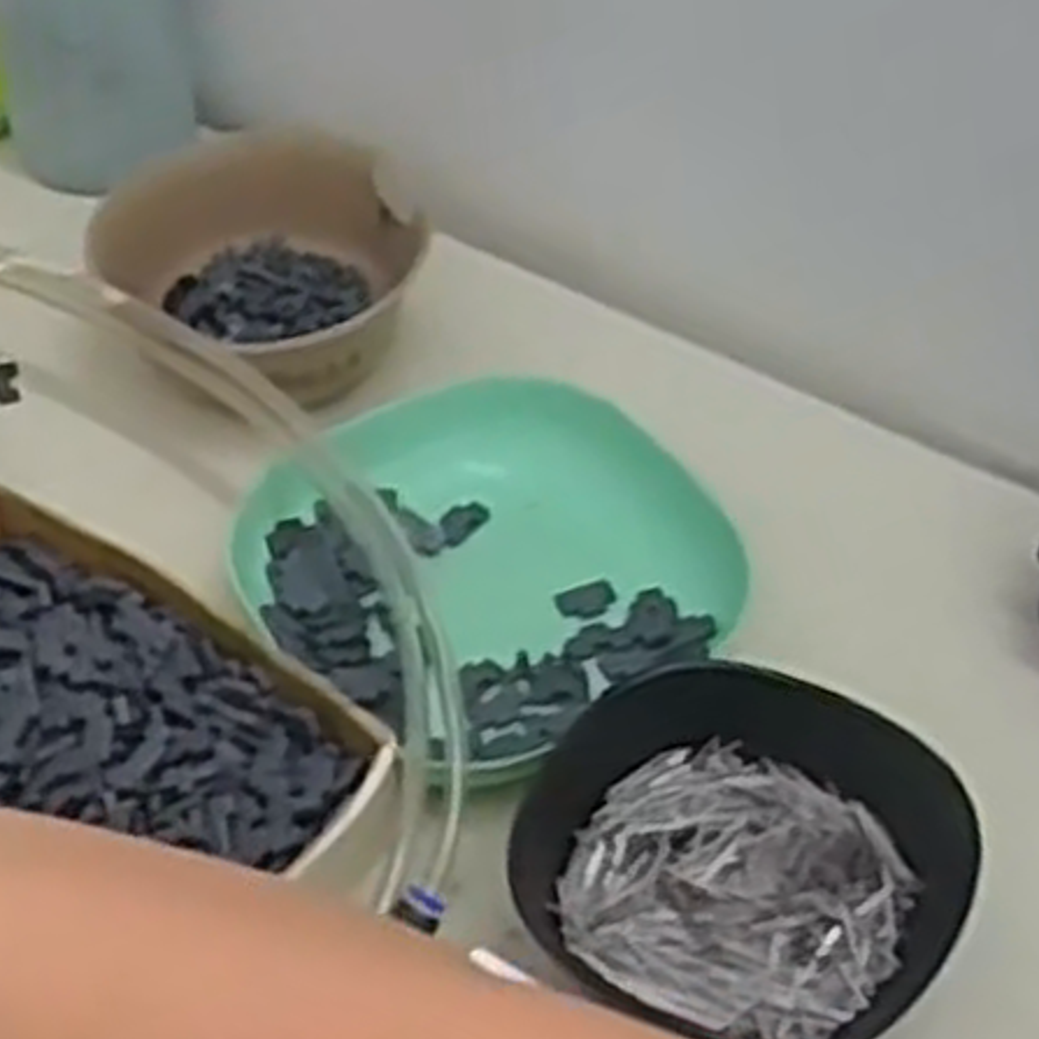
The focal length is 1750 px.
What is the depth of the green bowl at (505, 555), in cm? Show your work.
Endpoints: (298, 659), (641, 429)
Actual span: about 12.6 cm
Apparent span = sqrt((641 - 298)^2 + (659 - 429)^2) = 413 px
Distance from the camera = focal length * actual span / apparent span = 1750 * 12.6 / 413 = 53.4 cm
